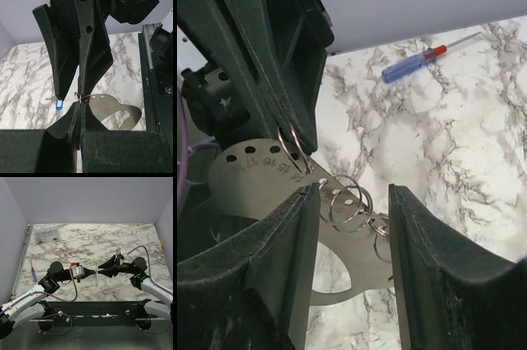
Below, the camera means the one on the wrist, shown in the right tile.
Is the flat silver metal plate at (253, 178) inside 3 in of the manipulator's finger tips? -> yes
